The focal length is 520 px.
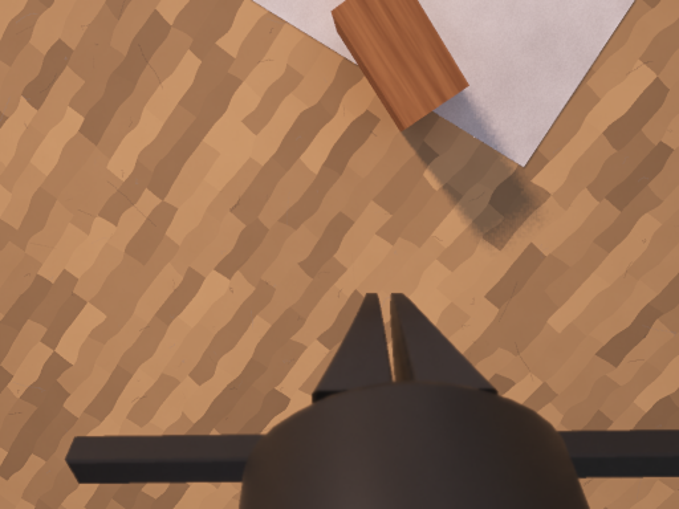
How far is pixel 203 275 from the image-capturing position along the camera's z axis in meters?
0.251

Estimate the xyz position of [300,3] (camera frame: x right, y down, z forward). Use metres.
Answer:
(-0.017, -0.107, 0.224)

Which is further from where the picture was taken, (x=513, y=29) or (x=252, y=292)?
(x=252, y=292)

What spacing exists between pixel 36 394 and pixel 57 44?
0.563ft

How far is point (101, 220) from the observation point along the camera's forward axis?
0.815 feet

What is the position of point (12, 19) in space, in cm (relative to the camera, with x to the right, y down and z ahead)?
(-14.5, -10.5, 23.3)

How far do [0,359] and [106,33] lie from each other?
0.170m

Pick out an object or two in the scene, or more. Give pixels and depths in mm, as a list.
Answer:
- block (399,56): 193 mm

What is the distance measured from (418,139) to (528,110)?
4.8 centimetres

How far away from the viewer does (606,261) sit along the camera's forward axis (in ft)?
0.781

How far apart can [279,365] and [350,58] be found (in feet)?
0.481

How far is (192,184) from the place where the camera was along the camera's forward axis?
24.2cm

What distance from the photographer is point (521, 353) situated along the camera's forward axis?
249 millimetres

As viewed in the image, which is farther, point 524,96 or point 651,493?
point 651,493

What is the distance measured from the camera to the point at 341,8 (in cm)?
19.1

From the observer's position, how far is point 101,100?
0.779ft

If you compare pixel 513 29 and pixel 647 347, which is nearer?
pixel 513 29

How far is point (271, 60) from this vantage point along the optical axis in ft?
0.753
